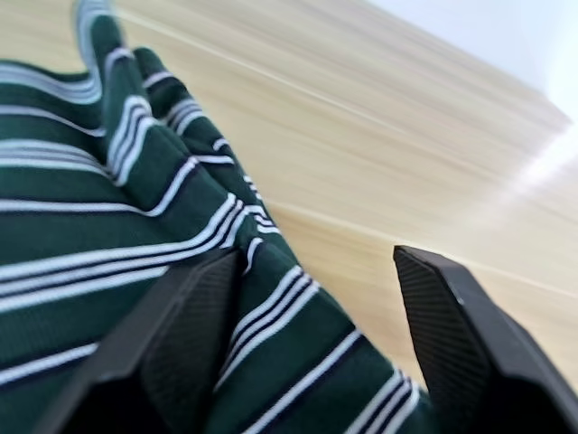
Prompt: What depth would a depth sensor at the camera report for the striped cloth at 90,226?
Response: Somewhere near 8.3 cm.

Prompt: Depth difference? the spot at 209,171 vs. the spot at 285,391.
Response: Close to 3.2 cm.

Prompt: Camera-to-spot at 130,250 range?
Response: It's 8.6 cm away.

Prompt: From this vantage point, how far off is the spot at 450,308?
Response: Somewhere near 6.3 cm.

Prompt: How far is the striped cloth at 90,226 to the spot at 323,308?
Response: roughly 7.6 cm

